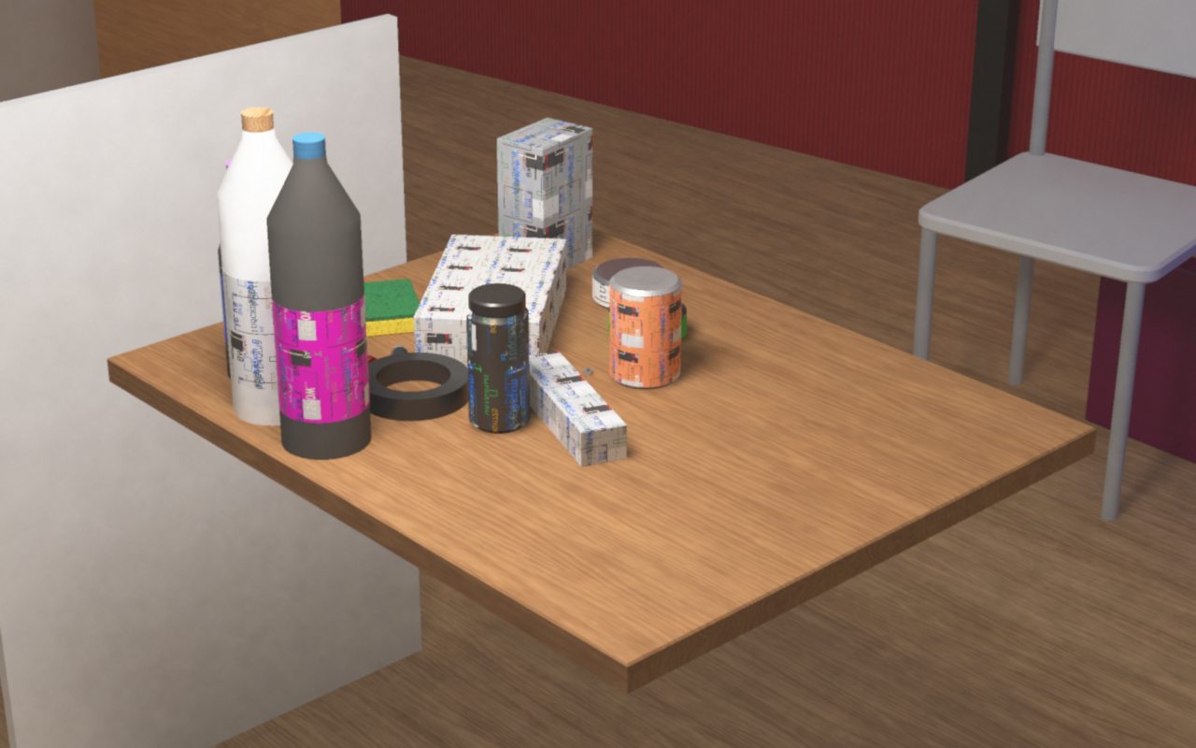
> Are the camera and the sponge at pixel (390, 307) separated by more than 1 meter? Write 1 for yes and 0 for no.
1
> Are the camera and the box at pixel (548, 185) separated by more than 1.7 meters? Write 1 for yes and 0 for no.
1
> Are the camera and the jar at pixel (498, 358) separated by more than 3.5 meters? Write 1 for yes and 0 for no.
0
> Are the camera and the surface at (612, 298) separated by more than 4 meters? Write 1 for yes and 0 for no.
0
